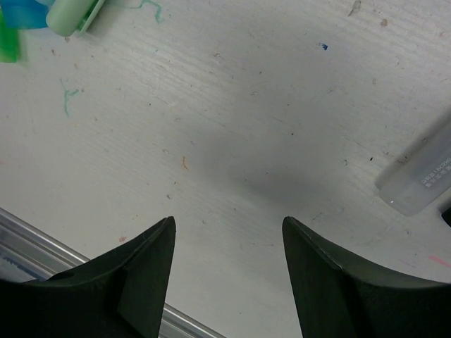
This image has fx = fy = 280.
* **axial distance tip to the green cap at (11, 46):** 100 mm.
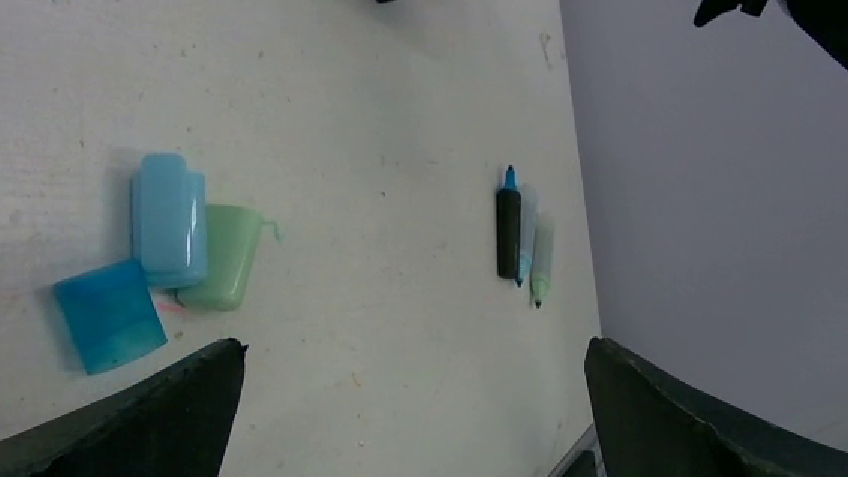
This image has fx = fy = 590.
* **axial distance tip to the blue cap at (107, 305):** 27 mm.
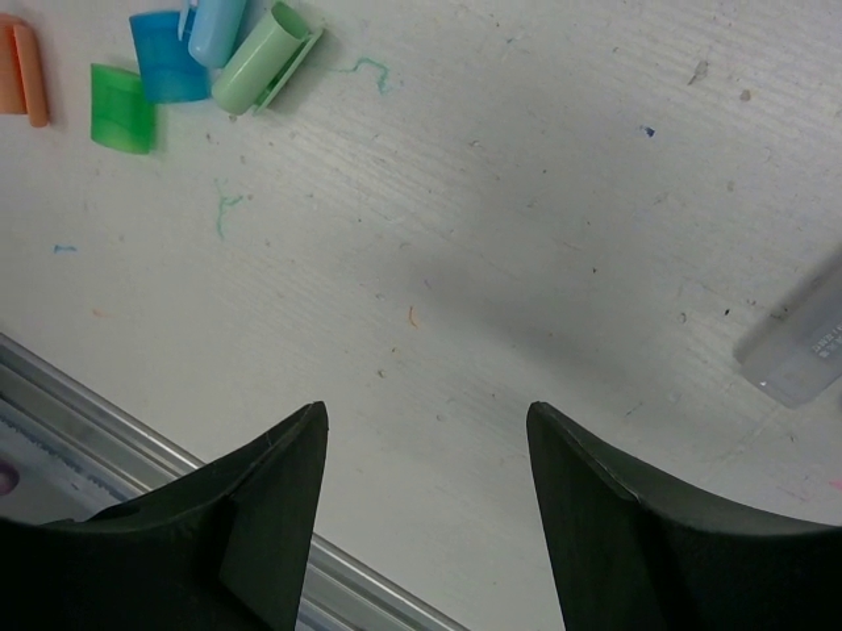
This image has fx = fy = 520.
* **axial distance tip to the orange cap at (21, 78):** 145 mm.
